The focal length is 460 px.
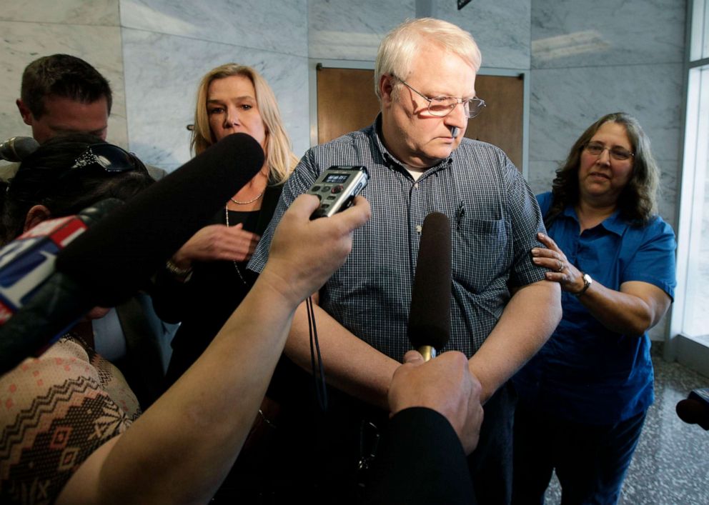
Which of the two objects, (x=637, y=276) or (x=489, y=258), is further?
(x=637, y=276)

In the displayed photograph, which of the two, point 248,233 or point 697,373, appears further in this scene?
point 697,373

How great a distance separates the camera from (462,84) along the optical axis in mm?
1179

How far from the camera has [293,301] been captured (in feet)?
1.83

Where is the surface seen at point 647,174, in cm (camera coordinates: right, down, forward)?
(104, -28, 164)

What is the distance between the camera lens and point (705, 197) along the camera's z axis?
11.7 feet

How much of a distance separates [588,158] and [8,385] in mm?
1818

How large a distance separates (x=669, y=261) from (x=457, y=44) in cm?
104

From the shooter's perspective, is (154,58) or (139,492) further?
(154,58)

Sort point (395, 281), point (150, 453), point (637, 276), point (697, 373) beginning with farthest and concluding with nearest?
point (697, 373) > point (637, 276) > point (395, 281) > point (150, 453)

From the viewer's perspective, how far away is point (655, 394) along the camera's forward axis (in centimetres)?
313

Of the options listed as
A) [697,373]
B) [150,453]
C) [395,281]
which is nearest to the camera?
[150,453]

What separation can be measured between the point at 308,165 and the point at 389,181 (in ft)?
0.73

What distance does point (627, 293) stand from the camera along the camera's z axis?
59.1 inches

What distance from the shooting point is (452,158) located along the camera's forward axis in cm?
129

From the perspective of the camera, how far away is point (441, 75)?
1.17 metres

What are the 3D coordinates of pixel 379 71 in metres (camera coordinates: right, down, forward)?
(0.07, -0.51, 1.29)

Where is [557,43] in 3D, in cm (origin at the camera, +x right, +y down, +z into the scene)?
(172, -178, 392)

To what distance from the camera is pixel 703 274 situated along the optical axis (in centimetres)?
366

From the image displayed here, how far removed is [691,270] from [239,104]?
3657 mm

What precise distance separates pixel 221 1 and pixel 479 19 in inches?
84.3

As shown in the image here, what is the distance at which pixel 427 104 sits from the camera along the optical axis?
46.6 inches

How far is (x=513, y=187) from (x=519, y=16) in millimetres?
3384
